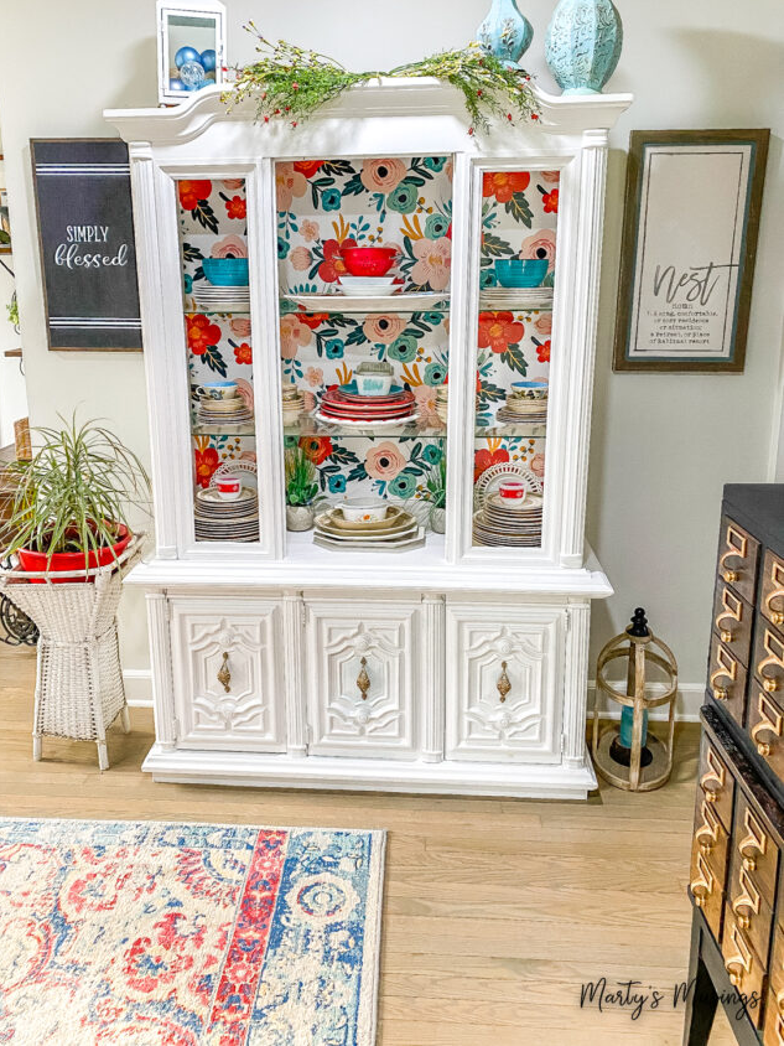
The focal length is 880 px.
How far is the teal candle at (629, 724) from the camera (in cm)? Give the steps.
Endpoints: (629, 706), (629, 749)
Real size: about 13.6 cm
Size in pixels = 749 - 706 = 43 px
Depth = focal length * real size / size in pixels = 880 * 13.6 / 43 = 278.3 cm
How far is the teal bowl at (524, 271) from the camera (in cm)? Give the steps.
Endpoints: (495, 272), (547, 272)
Real size: about 14.8 cm
Size in pixels = 547 - 495 = 52 px
Depth = focal length * real size / size in pixels = 880 * 14.8 / 52 = 250.5 cm
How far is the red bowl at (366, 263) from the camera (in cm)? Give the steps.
Endpoints: (341, 255), (396, 256)
Real size: about 16.5 cm
Size in pixels = sqrt((396 - 341)^2 + (256 - 255)^2) = 55 px
Depth = focal length * real size / size in pixels = 880 * 16.5 / 55 = 264.0 cm
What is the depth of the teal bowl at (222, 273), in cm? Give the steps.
Endpoints: (202, 271), (248, 271)
Real size: about 13.4 cm
Size in pixels = 248 - 202 = 46 px
Depth = focal length * real size / size in pixels = 880 * 13.4 / 46 = 256.3 cm
